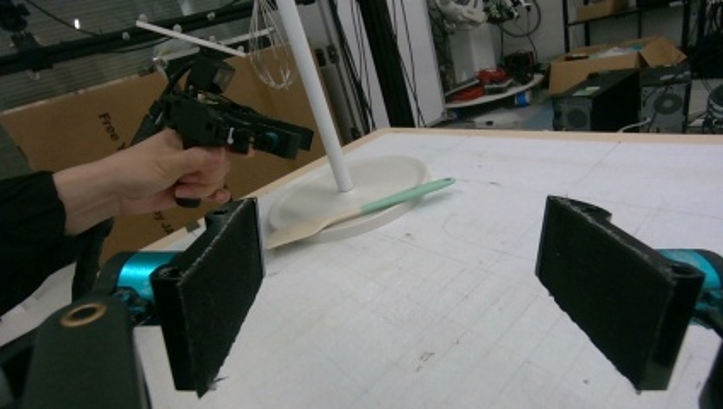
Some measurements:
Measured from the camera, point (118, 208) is 13.2 in away.
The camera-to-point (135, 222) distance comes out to 69.7 in.
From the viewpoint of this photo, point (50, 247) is 11.9 in away.
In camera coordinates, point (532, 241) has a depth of 11.5 in.
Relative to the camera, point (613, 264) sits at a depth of 2.9 in.
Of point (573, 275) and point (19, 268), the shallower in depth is point (573, 275).
